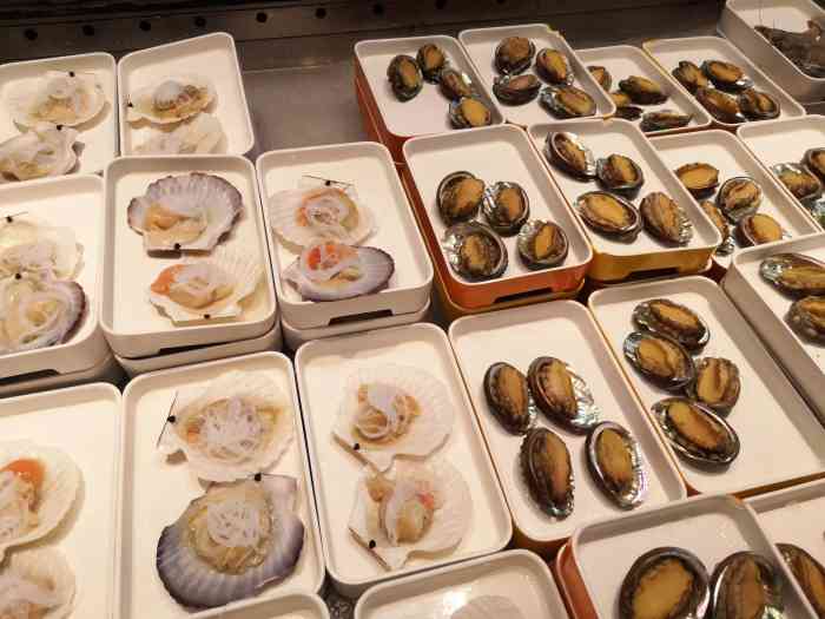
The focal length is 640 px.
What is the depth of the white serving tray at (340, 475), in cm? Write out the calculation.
Edges: (352, 334), (422, 570)
Physical span ≈ 21.0 cm
Span in the image = √((422 - 352)² + (570 - 334)²) = 246 px
Distance from the camera = focal length · physical span / span in the image = 640 · 21.0 / 246 = 54.6 cm
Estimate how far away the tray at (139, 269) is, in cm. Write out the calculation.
Edges: (188, 155), (188, 346)
Physical span ≈ 18.3 cm
Span in the image = 346 - 155 = 191 px
Distance from the camera = focal length · physical span / span in the image = 640 · 18.3 / 191 = 61.3 cm
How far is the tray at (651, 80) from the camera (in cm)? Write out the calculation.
Edges: (576, 51), (710, 124)
Physical span ≈ 21.7 cm
Span in the image = √((710 - 576)² + (124 - 51)²) = 153 px
Distance from the camera = focal length · physical span / span in the image = 640 · 21.7 / 153 = 90.8 cm
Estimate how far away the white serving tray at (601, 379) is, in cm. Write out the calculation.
Edges: (476, 314), (555, 548)
Physical span ≈ 21.9 cm
Span in the image = √((555 - 476)² + (548 - 314)²) = 247 px
Distance from the camera = focal length · physical span / span in the image = 640 · 21.9 / 247 = 56.7 cm
